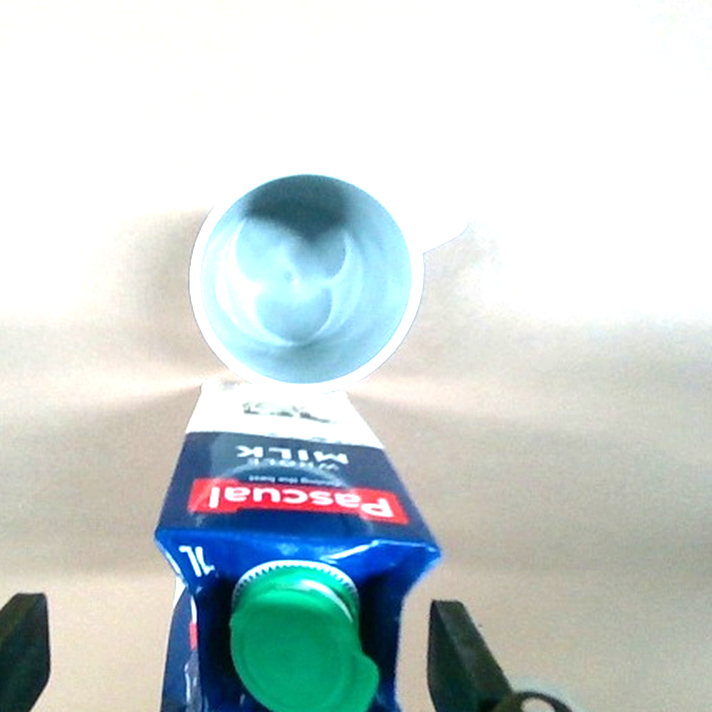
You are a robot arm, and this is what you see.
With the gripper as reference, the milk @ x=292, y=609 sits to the right.
